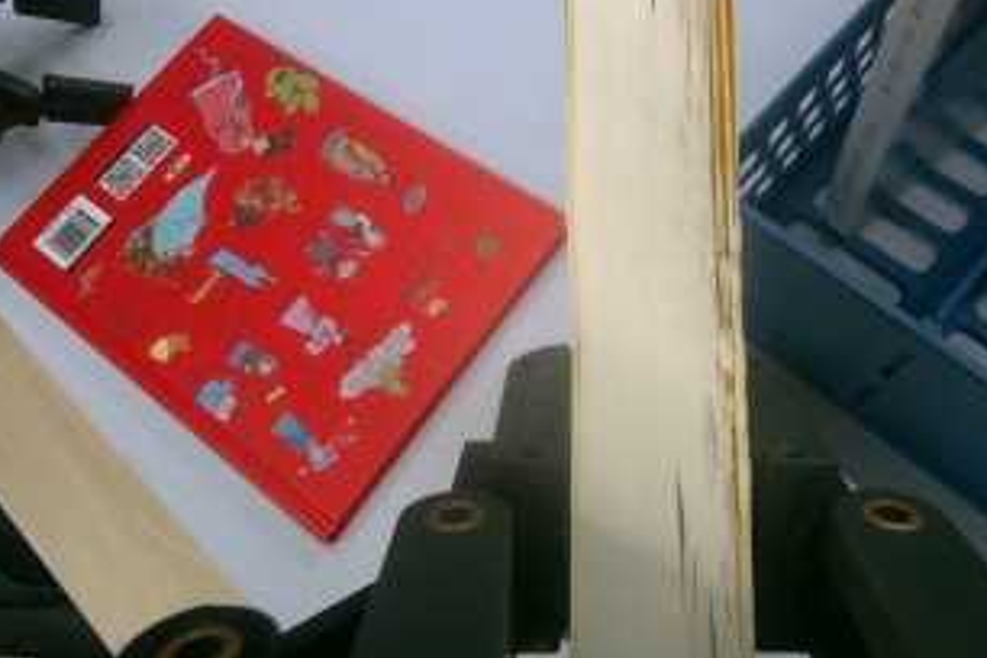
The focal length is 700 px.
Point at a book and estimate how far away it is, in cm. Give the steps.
Position in the image: (269, 246)
Edges: (159, 398), (387, 113)
Size in pixels = sqrt((387 - 159)**2 + (398 - 113)**2) = 365 px
Real size ~ 17.3 cm
Distance = focal length * real size / size in pixels = 700 * 17.3 / 365 = 33.2 cm
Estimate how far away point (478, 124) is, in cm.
35.2
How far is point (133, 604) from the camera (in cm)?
31.8
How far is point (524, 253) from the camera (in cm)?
31.6
